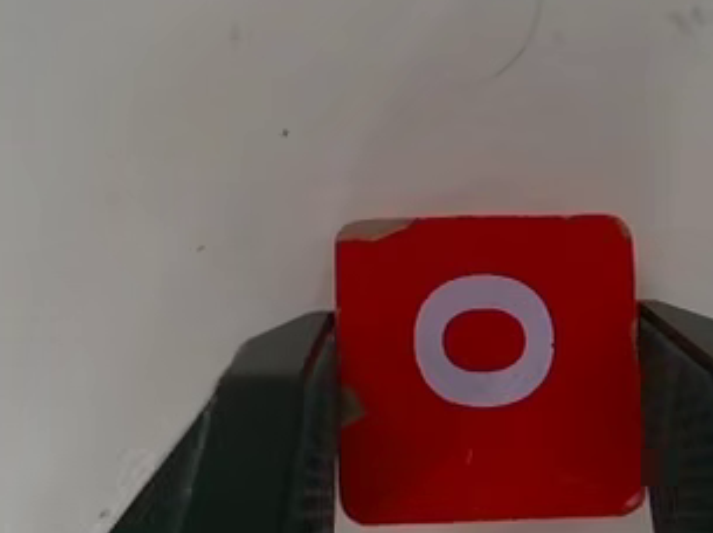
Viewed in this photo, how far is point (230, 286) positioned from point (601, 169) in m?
0.046

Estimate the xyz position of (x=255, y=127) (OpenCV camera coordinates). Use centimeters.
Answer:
(-1.2, -1.7, 11.1)

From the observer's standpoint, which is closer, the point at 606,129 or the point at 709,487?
the point at 709,487

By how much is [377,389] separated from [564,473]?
21 mm

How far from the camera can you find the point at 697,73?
10.7cm

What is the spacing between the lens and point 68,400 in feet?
0.367

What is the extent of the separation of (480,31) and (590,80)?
14 mm

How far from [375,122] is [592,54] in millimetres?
27

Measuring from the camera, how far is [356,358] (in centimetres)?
9.5

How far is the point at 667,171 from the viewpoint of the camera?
10.7 centimetres

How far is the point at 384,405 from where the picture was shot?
0.094m

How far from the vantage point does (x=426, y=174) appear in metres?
0.110

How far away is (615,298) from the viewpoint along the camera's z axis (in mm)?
94

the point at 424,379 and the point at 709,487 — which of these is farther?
the point at 424,379

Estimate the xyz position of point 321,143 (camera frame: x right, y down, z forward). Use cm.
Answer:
(-0.4, -1.5, 11.1)

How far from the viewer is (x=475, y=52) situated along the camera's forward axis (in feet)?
0.358

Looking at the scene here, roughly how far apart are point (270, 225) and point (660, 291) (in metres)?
0.047

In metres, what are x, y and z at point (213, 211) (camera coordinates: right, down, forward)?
(-0.017, -0.007, 0.111)

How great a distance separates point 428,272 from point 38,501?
0.179 ft

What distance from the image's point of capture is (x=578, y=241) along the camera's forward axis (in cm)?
9.5
